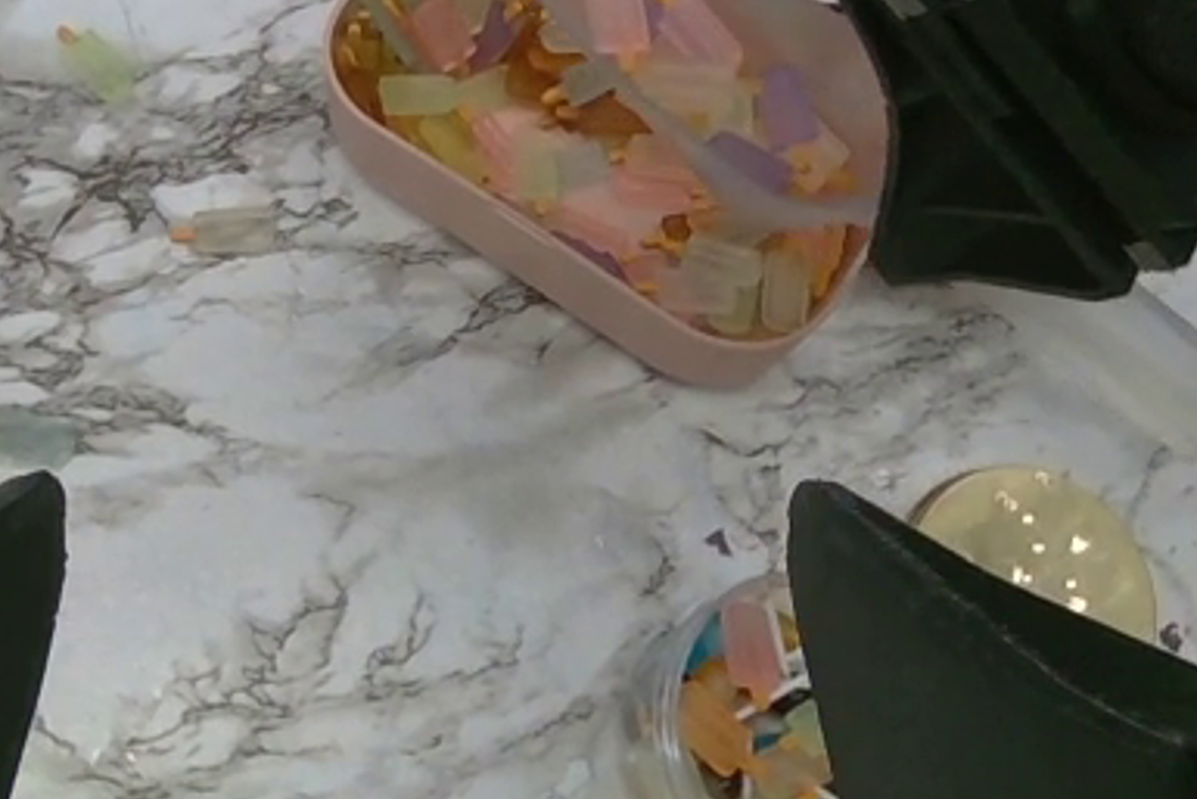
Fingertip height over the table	0.23 metres
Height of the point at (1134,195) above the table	0.18 metres
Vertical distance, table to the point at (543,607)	0.00 metres
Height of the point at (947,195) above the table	0.14 metres
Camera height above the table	0.38 metres
